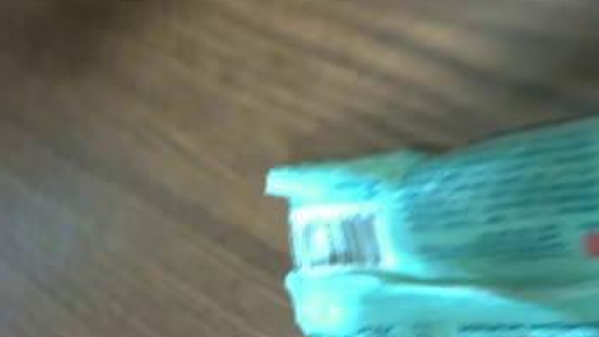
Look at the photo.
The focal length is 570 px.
> How far is it from point (221, 70) over to point (186, 77)? Answer in cm.
1.4
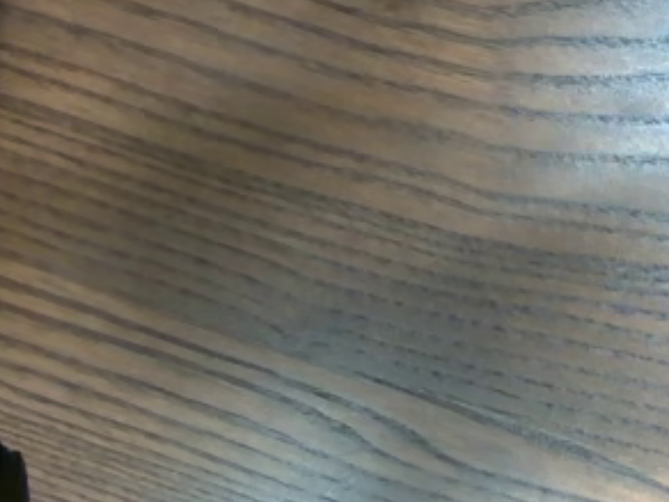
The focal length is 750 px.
> How far is it from point (583, 471) over to point (438, 349)? Answer in cm.
4.4
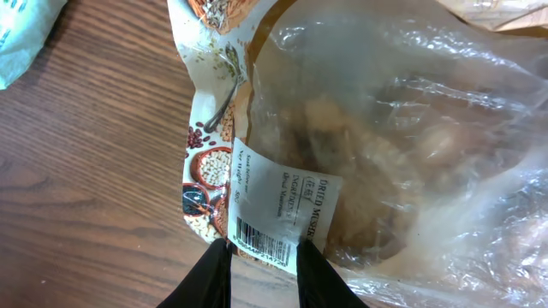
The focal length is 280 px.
> How far is it from point (98, 63) over to point (461, 156)? Answer in cm.
16.5
